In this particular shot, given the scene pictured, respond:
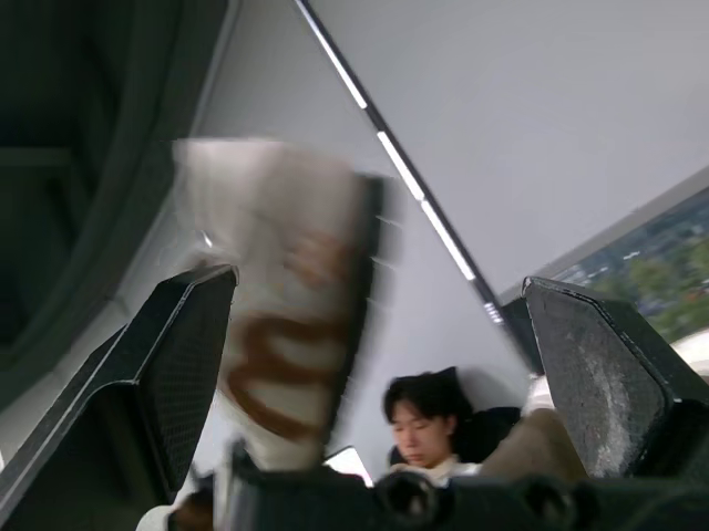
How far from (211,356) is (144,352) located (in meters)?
0.022

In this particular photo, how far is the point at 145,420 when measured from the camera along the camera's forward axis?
0.063 m

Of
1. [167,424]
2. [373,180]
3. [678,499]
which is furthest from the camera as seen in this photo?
[373,180]

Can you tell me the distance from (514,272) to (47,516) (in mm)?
1040

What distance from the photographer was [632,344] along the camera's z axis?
0.068 meters

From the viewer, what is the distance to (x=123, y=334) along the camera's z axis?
0.068m

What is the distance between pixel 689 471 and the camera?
62mm

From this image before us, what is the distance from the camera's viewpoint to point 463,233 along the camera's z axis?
1.076m

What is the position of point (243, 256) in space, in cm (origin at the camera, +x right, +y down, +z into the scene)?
(-3.3, -0.2, 12.6)

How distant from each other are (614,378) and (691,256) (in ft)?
3.337

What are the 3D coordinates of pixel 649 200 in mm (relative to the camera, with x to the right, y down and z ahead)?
(575, -122, 825)

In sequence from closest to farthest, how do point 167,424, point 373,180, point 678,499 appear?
1. point 678,499
2. point 167,424
3. point 373,180

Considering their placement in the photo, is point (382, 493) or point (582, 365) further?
point (582, 365)

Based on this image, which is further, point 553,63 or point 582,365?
point 553,63

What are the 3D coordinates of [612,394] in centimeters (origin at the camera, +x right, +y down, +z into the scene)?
(4.4, 2.2, 7.2)

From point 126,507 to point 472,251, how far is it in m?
1.059

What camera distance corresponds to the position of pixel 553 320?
0.091 metres

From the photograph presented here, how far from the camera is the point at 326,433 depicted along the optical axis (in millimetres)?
135

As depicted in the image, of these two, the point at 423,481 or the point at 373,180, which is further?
the point at 373,180

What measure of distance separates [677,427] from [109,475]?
0.082 meters

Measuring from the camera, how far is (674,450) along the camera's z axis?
2.46 inches

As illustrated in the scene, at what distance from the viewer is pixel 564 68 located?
872 mm
